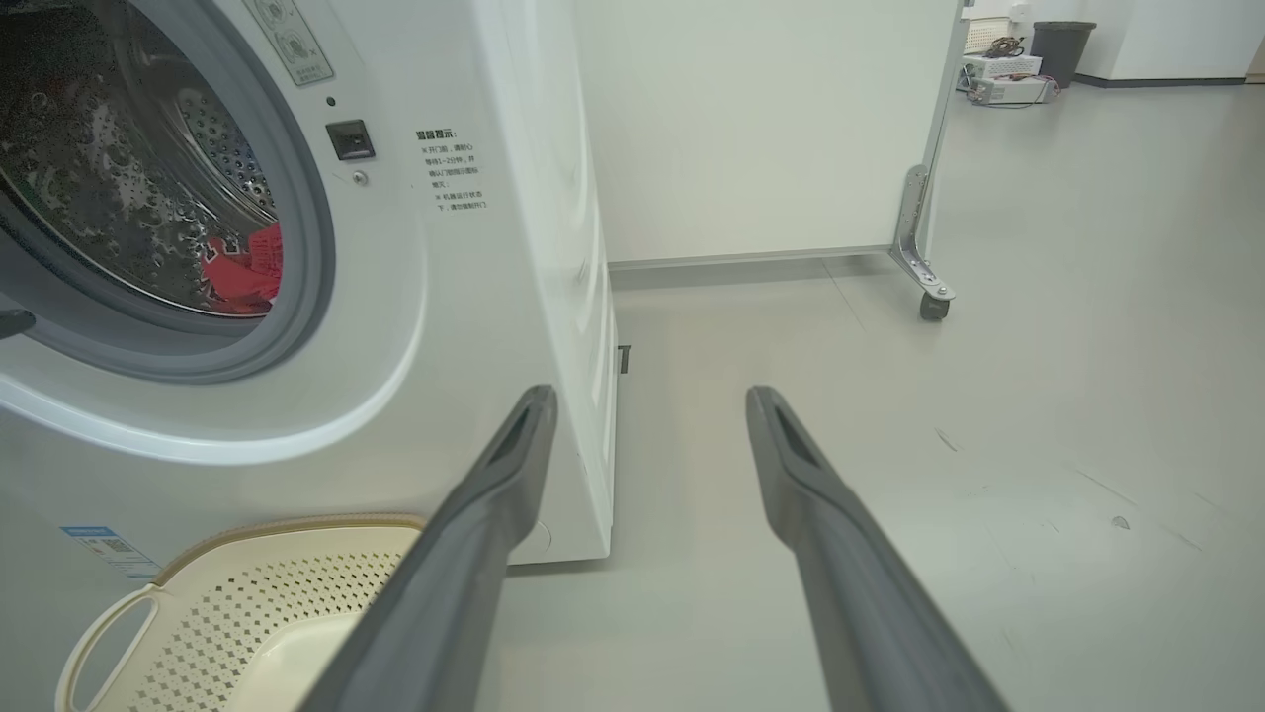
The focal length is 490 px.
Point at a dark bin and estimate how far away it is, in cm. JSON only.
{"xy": [1060, 49], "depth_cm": 204.4}
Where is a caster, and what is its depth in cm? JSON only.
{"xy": [929, 301], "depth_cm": 84.0}
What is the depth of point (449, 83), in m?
0.24
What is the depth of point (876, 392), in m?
0.73
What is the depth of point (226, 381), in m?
0.38
